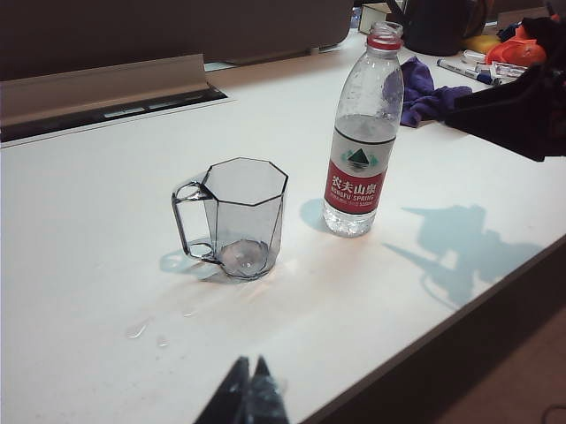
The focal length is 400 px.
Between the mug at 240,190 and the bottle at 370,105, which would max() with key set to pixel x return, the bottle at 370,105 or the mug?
the bottle
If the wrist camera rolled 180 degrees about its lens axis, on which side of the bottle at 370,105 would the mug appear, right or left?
right
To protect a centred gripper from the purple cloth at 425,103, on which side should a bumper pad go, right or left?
right
